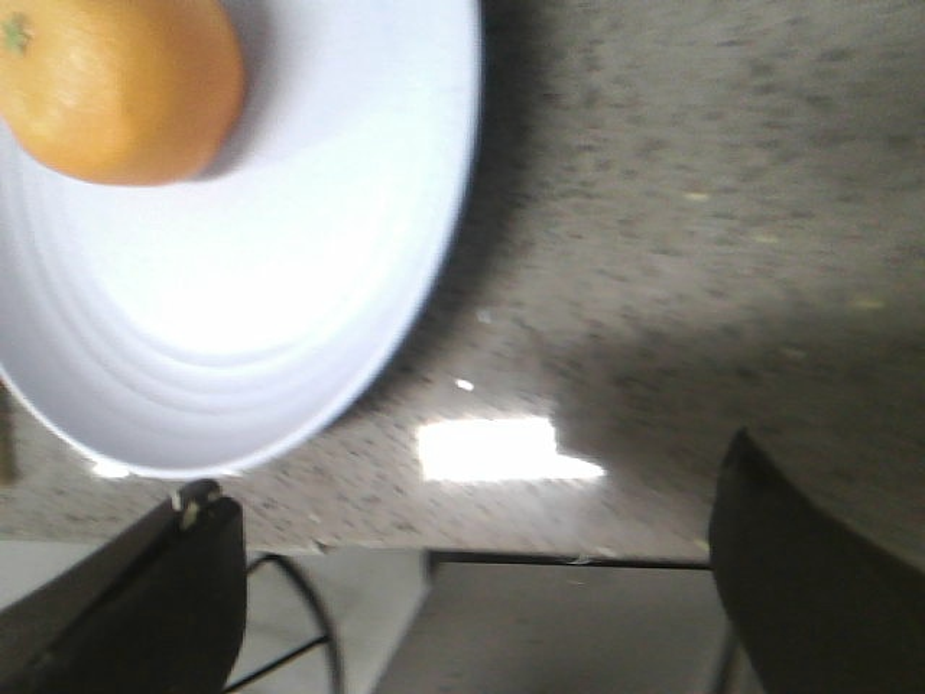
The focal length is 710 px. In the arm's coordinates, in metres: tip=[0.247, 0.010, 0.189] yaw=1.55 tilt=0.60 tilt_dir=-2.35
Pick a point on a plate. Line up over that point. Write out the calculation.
Plate: pixel (194, 324)
Spot straight below the gripper: (607, 461)
Error right in the image ≈ -0.142 m
Error up in the image ≈ 0.042 m
Image right, in the arm's axes = (cos(yaw), sin(yaw)) = (cos(1.55), sin(1.55)) = (0.021, 1.000)
Image up, in the arm's axes = (-sin(yaw), cos(yaw)) = (-1.000, 0.021)
Move = error right × image right + error up × image up = -0.142 × (0.021, 1.000) + 0.042 × (-1.000, 0.021) = (-0.045, -0.141) m
New position = tip + move = (0.247, 0.010) + (-0.045, -0.141) = (0.202, -0.131) m
Distance to move = √((-0.045)² + (-0.141)²) = 0.148 m
Lined up before the move (within 0.02 m)? 0.148 ≥ 0.02, so no
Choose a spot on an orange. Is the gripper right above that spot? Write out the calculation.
Orange: pixel (123, 90)
Spot straight below the gripper: (607, 461)
Error right in the image ≈ -0.110 m
Error up in the image ≈ 0.101 m
Image right, in the arm's axes = (cos(yaw), sin(yaw)) = (cos(1.55), sin(1.55)) = (0.021, 1.000)
Image up, in the arm's axes = (-sin(yaw), cos(yaw)) = (-1.000, 0.021)
Move = error right × image right + error up × image up = -0.110 × (0.021, 1.000) + 0.101 × (-1.000, 0.021) = (-0.103, -0.108) m
New position = tip + move = (0.247, 0.010) + (-0.103, -0.108) = (0.144, -0.098) m
Distance to move = √((-0.103)² + (-0.108)²) = 0.149 m
Lined up (within 0.02 m)? 0.149 ≥ 0.02, so no
